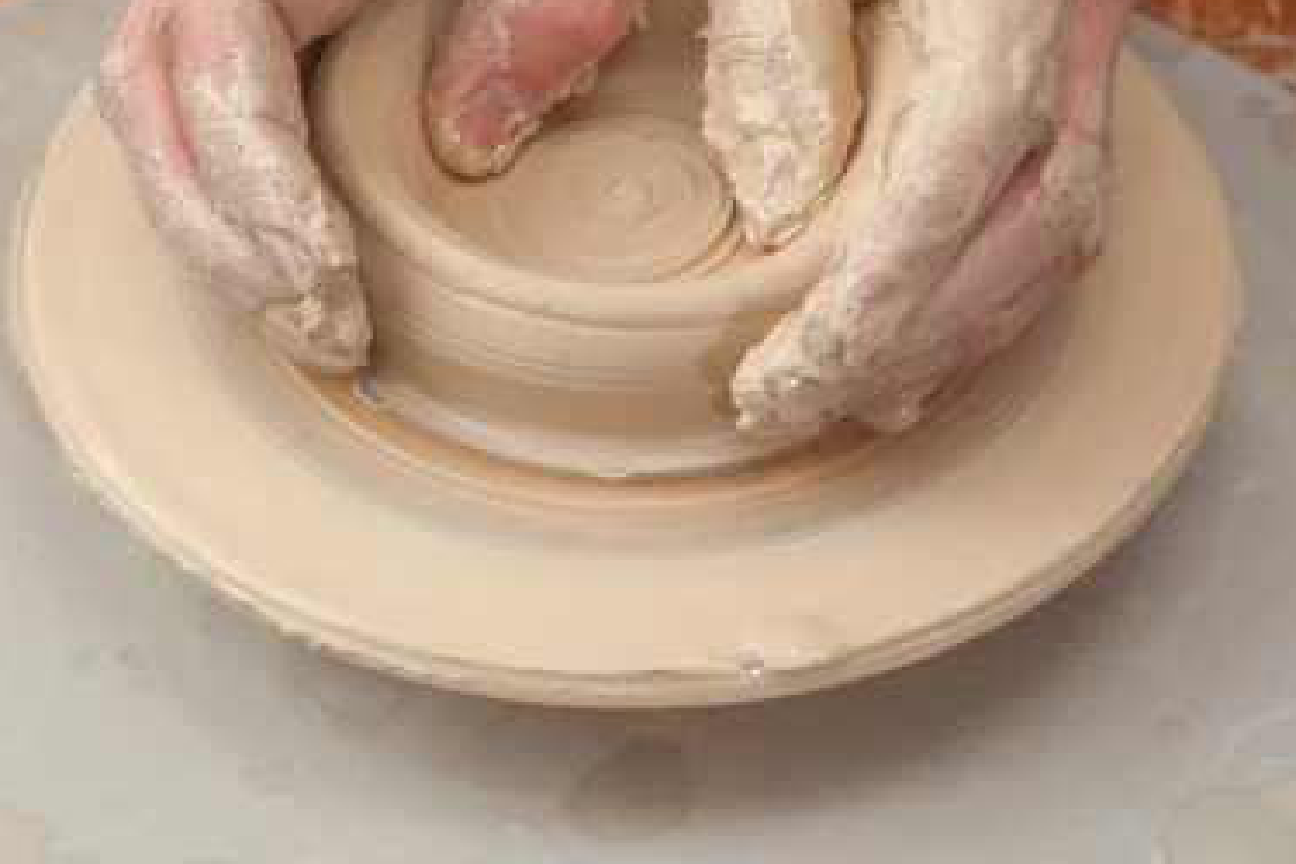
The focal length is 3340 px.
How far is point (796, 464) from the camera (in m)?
0.685
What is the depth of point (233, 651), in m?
0.712
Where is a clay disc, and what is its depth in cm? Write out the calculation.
Location: (613, 544)
Opposite edges: (74, 461), (1183, 461)
Size in pixels = 1183 − 74 = 1109 px
Physical size ≈ 22.5 cm
Depth = focal length × physical size ÷ size in pixels = 3340 × 22.5 ÷ 1109 = 67.8 cm
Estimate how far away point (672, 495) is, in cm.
68.0
